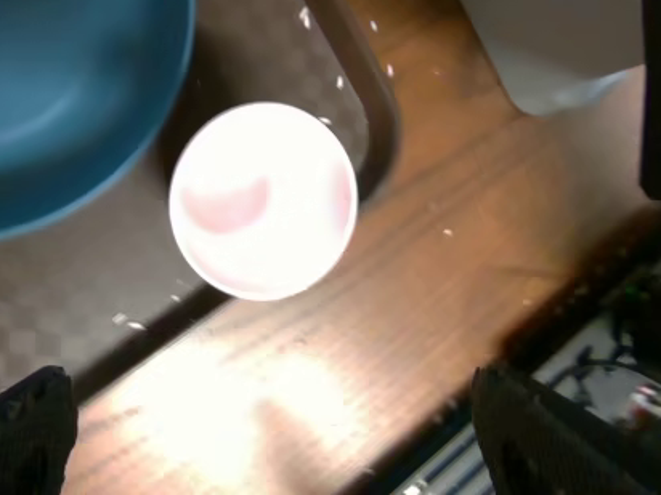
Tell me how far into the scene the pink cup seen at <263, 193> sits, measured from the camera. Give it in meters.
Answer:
Estimated at 0.236 m.
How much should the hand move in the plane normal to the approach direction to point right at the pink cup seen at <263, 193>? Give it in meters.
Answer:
Shift 0.002 m left and 0.026 m down.
